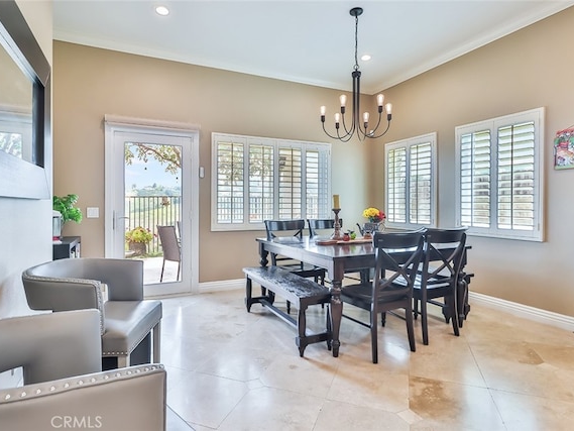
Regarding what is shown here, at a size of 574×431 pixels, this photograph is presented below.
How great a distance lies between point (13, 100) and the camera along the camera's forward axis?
5.77ft

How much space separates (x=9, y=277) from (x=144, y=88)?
3.10 meters

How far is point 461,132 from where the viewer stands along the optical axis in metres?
4.24

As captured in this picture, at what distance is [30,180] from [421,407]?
8.72 ft

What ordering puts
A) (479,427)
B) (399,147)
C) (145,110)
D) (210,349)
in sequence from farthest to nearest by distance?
(399,147) → (145,110) → (210,349) → (479,427)

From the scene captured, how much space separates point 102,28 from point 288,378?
4.03 m

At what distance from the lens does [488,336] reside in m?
3.05

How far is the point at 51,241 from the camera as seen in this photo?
2.55 meters

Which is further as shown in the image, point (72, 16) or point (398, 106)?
point (398, 106)

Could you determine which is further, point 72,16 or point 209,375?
point 72,16

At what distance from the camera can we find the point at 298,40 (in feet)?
13.1

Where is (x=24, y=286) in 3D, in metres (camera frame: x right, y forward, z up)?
(-1.30, 1.60, -0.35)

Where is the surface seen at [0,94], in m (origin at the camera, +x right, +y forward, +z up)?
(-1.41, 1.58, 0.60)

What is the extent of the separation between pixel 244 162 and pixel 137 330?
325 cm

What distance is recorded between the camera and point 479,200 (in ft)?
13.2

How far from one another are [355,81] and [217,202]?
7.61 feet

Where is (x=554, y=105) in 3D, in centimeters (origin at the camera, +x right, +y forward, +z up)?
(263, 335, 108)

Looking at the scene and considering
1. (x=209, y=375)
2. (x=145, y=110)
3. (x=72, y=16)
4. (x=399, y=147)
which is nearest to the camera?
(x=209, y=375)

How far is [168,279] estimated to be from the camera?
4.32 meters

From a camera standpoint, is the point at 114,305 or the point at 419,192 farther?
the point at 419,192

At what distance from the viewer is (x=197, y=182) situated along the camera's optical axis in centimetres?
440

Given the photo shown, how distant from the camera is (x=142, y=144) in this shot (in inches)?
163

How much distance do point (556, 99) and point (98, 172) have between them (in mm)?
4978
